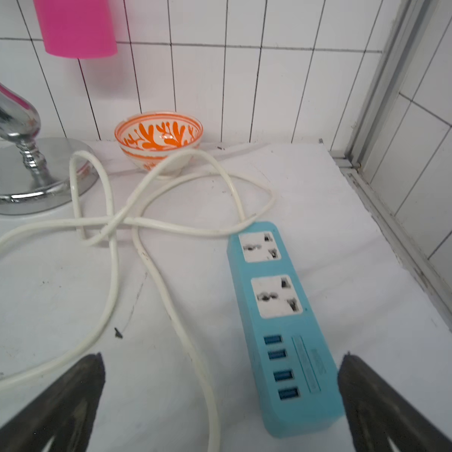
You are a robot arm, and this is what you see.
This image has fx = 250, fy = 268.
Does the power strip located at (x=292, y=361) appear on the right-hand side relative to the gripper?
Yes

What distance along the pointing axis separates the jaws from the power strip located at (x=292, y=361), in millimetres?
46 millimetres

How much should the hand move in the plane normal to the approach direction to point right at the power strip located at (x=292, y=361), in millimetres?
Right: 45 millimetres, down: 57 millimetres

